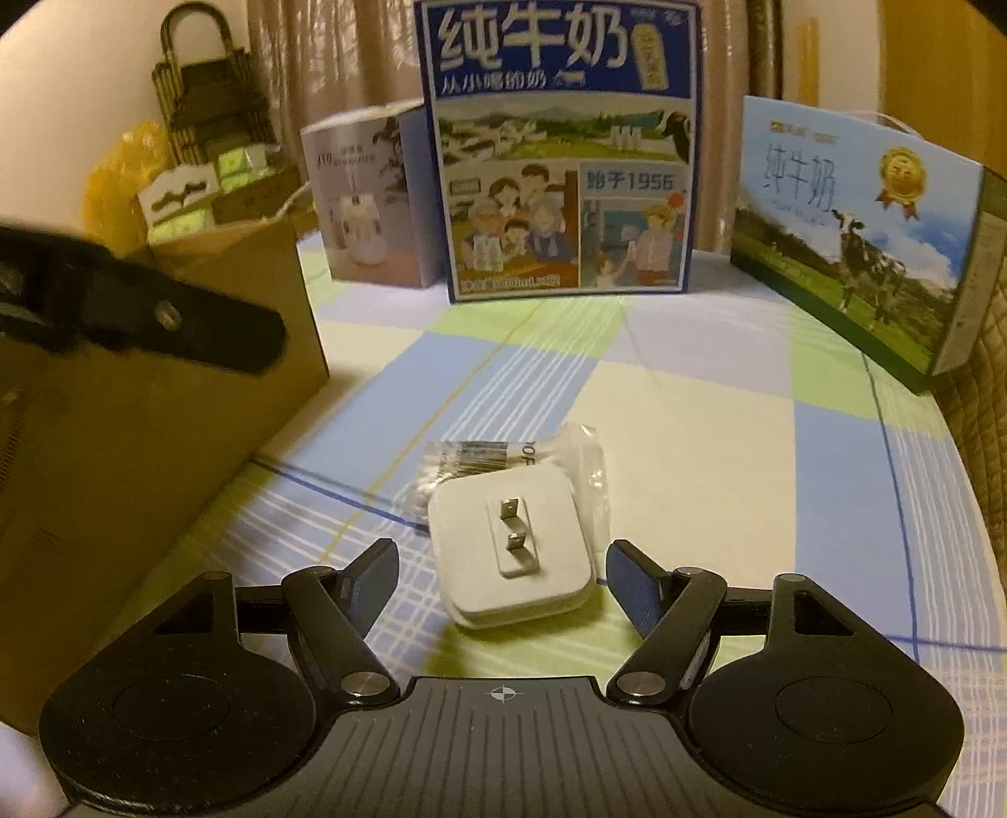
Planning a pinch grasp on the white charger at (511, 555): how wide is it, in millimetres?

About 58 mm, judging by the image.

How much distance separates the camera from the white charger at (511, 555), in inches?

Roughly 6.8 in from the viewpoint.

